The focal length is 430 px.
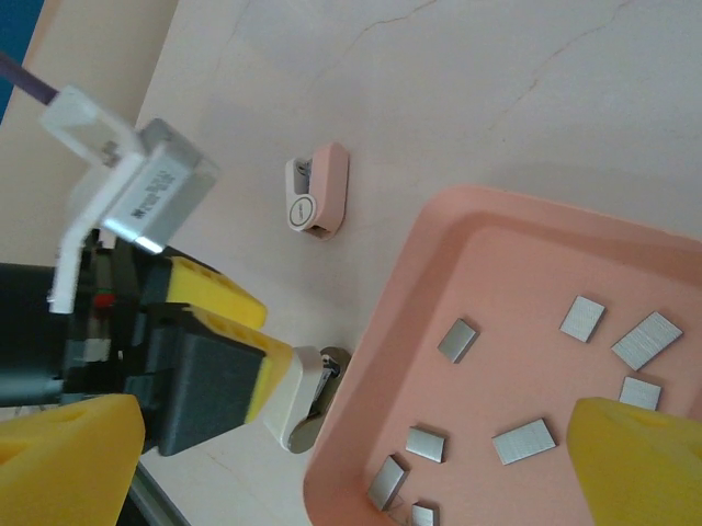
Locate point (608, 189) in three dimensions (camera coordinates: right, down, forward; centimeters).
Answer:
(12.1, -3.5, 19.9)

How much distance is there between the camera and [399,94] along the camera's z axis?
0.972 ft

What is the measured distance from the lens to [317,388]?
0.827ft

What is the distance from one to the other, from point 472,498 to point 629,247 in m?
0.133

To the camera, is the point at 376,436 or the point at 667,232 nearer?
the point at 667,232

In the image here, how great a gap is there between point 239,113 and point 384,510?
1.210ft

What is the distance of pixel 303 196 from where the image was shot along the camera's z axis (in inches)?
11.54

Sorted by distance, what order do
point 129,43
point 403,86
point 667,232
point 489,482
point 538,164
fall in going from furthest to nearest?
point 129,43, point 403,86, point 538,164, point 489,482, point 667,232

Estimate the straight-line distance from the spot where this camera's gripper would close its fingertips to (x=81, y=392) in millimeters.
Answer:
117

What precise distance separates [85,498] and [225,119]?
0.423 metres

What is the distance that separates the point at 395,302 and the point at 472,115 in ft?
0.411

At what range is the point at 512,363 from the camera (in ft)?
0.674

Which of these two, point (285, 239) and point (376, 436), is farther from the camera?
point (285, 239)

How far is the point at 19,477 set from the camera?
0.200 ft

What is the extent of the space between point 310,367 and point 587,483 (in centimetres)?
17.2

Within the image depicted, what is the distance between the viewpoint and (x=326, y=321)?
29.0cm

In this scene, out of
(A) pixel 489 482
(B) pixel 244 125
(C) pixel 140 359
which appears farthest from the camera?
(B) pixel 244 125

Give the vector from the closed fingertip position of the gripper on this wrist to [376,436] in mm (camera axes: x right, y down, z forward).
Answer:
(14, 63, 145)

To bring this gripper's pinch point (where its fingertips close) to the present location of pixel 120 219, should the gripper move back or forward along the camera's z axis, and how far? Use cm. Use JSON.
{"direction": "forward", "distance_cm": 6.1}

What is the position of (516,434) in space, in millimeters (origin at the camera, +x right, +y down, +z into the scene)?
(76, 78, 194)

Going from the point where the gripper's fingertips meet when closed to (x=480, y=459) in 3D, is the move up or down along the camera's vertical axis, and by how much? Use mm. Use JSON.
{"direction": "down", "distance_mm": 60}

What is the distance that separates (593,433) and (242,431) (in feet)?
0.912

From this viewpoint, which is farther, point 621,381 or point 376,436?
point 376,436

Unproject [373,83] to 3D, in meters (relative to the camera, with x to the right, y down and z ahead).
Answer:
(0.018, -0.132, 0.316)

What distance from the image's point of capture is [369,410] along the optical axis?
0.753 ft

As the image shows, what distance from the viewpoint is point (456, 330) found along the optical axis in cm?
22.3

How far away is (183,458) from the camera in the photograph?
35.2cm
